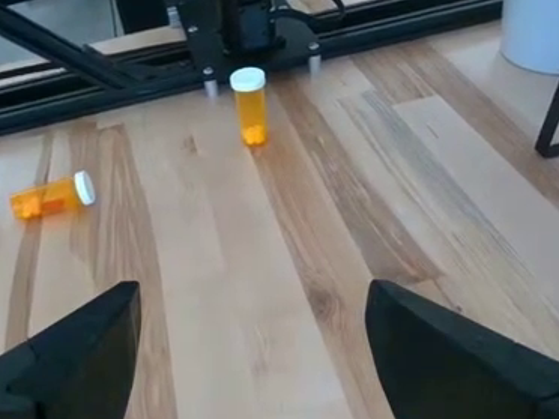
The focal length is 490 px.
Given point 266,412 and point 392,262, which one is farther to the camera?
point 392,262

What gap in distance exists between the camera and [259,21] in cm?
48.1

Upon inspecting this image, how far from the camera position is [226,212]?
366 millimetres

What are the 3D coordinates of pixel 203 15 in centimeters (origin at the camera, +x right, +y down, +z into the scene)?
(-9.2, -23.0, 57.5)

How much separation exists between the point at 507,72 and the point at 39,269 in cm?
43.6

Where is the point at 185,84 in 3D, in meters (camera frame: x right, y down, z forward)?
(-0.097, -0.127, 0.492)

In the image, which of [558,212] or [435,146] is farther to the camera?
[435,146]

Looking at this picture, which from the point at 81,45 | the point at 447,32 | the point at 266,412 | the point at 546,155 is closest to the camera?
the point at 266,412

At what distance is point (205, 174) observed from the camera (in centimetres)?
40.1

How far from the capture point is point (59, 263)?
33.8 cm

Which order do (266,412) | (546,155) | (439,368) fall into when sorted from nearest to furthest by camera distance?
(439,368), (266,412), (546,155)

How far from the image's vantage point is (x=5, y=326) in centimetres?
30.0

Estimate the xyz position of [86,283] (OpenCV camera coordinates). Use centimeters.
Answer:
(-13.5, 5.1, 32.3)

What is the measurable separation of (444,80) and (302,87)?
0.422 ft

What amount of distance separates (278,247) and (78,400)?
0.897 ft

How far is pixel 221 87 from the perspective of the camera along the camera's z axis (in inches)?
19.70

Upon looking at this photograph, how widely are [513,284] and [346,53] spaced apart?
0.310 m

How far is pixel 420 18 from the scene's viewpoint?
53.5cm

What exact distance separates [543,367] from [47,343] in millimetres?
71

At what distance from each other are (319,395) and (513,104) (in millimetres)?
310

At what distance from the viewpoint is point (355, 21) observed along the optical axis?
555mm

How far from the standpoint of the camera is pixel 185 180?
0.396 metres

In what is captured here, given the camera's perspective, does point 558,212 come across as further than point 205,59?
No
